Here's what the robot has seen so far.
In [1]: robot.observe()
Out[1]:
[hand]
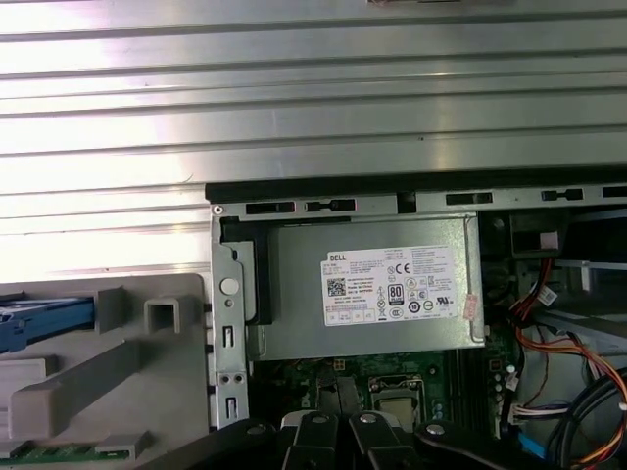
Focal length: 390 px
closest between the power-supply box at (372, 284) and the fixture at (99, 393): the power-supply box
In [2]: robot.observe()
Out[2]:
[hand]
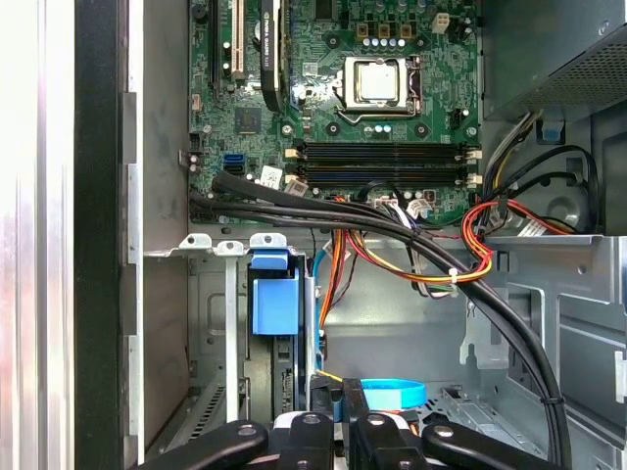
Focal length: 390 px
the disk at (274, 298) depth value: 7.2 inches
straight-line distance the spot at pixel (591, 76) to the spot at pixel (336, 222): 7.6 inches
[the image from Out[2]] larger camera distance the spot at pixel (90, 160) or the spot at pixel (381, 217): the spot at pixel (381, 217)
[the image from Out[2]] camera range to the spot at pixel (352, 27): 12.9 inches
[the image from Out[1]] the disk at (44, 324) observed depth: 10.7 inches
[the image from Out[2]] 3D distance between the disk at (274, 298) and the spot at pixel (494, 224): 9.0 inches
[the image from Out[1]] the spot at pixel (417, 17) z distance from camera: 15.5 inches
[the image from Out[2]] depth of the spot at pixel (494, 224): 13.0 inches
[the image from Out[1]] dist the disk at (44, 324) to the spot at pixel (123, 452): 5.9 inches
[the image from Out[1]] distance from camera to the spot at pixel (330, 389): 5.7 inches
